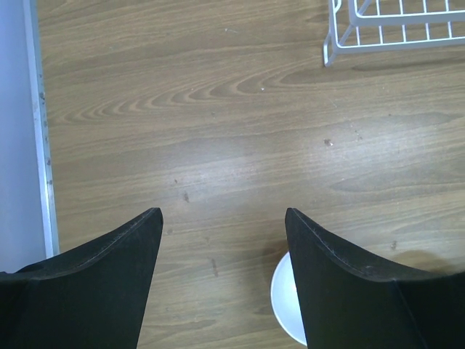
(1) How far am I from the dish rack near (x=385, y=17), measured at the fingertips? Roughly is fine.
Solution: 25 cm, roughly.
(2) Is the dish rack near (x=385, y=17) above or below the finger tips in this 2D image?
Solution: The dish rack near (x=385, y=17) appears above the finger tips in the 2D image.
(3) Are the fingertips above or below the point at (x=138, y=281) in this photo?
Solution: The fingertips appear above the point at (x=138, y=281) in the photo.
